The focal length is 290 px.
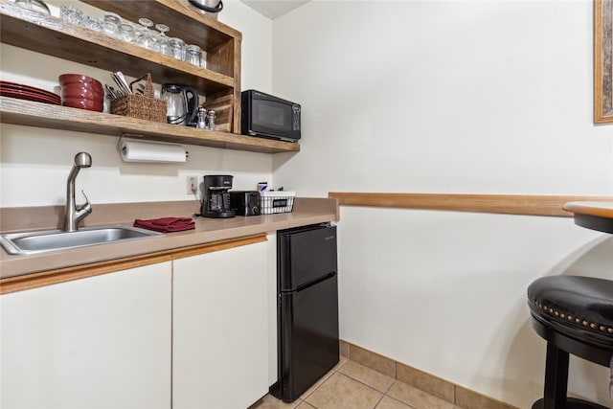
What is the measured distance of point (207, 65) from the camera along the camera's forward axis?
6.14 feet

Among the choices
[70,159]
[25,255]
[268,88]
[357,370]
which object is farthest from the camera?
[268,88]

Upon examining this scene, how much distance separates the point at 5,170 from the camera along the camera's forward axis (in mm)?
1174

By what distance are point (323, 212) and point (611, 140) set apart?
1392 millimetres

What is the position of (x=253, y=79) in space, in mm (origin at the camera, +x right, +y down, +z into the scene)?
(-397, -938, 2164)

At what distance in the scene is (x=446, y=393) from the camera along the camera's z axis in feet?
4.98

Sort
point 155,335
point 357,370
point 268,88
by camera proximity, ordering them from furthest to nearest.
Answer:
point 268,88, point 357,370, point 155,335

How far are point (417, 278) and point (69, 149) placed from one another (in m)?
1.86

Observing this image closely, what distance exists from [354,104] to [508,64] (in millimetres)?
806

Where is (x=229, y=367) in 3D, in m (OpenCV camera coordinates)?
(-0.34, 0.71, 1.26)

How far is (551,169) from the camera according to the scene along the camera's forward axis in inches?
49.3

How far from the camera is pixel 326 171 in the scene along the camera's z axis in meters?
2.00

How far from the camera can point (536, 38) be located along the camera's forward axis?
1272mm

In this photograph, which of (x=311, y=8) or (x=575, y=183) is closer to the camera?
(x=575, y=183)

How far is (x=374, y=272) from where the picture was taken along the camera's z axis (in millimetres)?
1775

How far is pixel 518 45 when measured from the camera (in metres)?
1.32

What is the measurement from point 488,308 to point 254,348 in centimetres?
114

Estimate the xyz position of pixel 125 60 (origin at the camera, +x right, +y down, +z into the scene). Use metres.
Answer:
(-0.85, -0.67, 1.36)

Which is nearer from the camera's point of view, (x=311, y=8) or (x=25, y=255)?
(x=25, y=255)

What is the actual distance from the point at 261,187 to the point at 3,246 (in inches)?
52.5

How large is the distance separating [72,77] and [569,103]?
80.8 inches

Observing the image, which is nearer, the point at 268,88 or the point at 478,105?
the point at 478,105

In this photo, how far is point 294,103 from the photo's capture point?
204 centimetres
